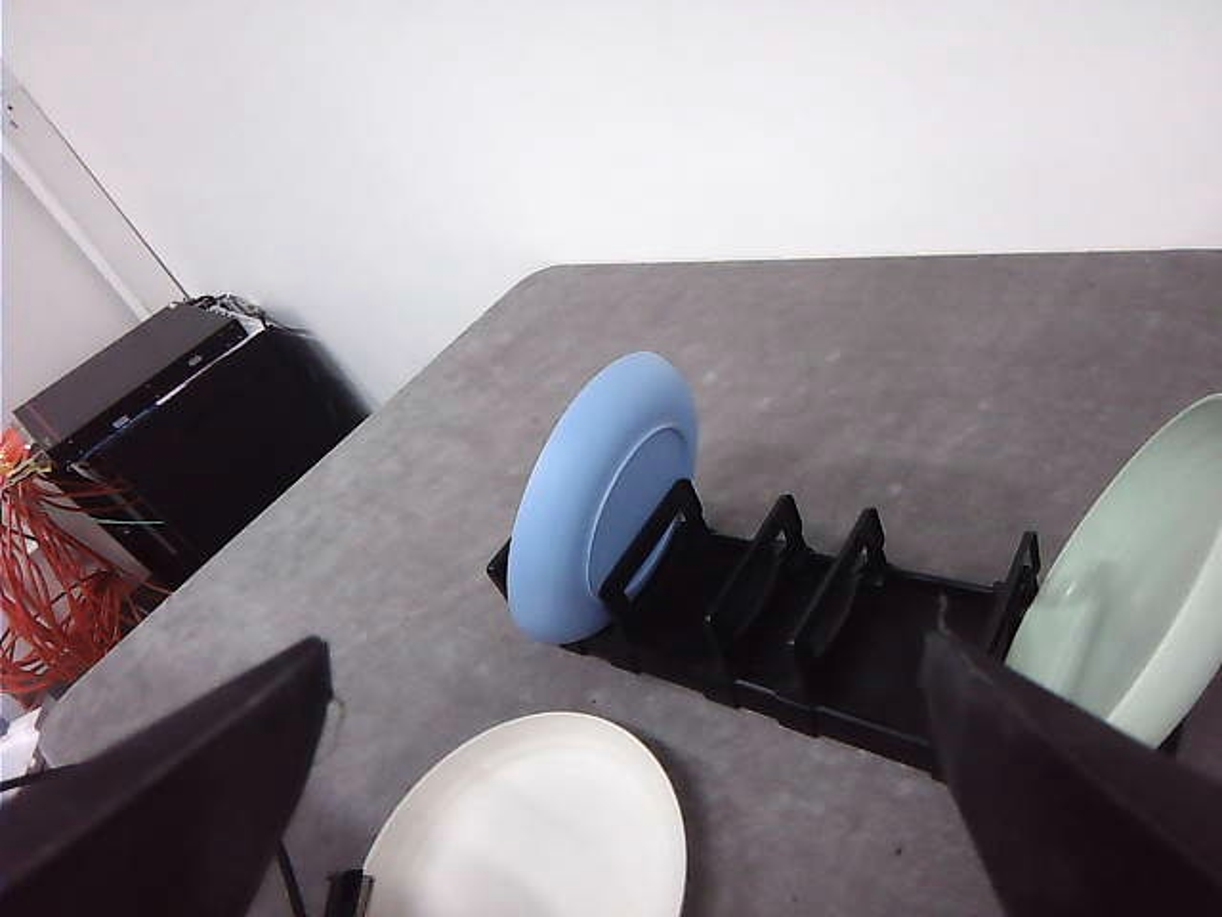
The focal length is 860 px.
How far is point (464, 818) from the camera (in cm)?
53.7
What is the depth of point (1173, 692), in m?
0.288
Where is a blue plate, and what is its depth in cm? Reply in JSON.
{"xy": [621, 444], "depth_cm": 49.8}
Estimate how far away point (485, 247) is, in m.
1.177
